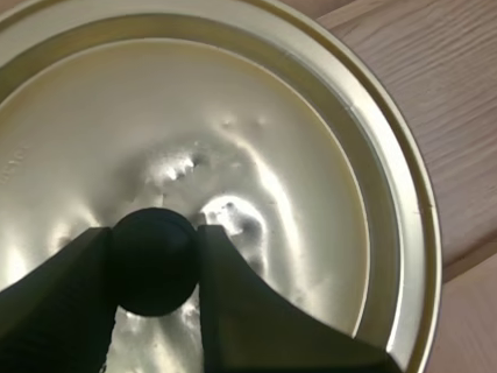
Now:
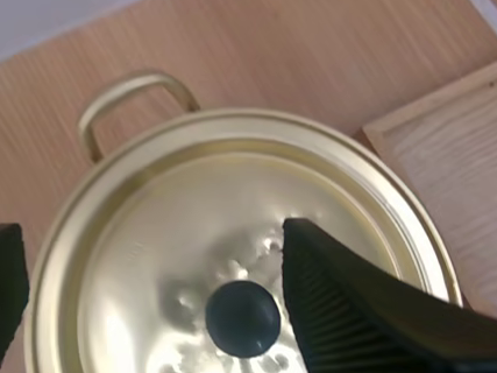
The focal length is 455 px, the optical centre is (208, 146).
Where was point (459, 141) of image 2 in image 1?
[392, 47]
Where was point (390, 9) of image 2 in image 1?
out of view
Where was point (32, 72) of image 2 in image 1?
out of view
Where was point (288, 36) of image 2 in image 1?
out of view
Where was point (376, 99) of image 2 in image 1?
out of view
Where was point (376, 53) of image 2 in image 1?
out of view
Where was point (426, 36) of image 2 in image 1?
out of view
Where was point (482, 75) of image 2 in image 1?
out of view
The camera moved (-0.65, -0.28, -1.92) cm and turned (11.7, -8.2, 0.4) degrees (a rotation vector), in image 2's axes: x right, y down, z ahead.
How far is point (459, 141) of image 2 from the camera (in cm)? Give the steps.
In image 1: (392, 47)
Lens distortion: small
Corrected for the turn = (392, 47) rotated by (-11.7, 8.2, -0.4) degrees = (467, 136)
Disparity in x = 467 − 459 = 8 px, too small to triangulate
Depth ≈ 26.7 cm
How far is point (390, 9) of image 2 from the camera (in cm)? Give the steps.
In image 1: out of view, so can't triangulate
Depth ≈ 30.4 cm
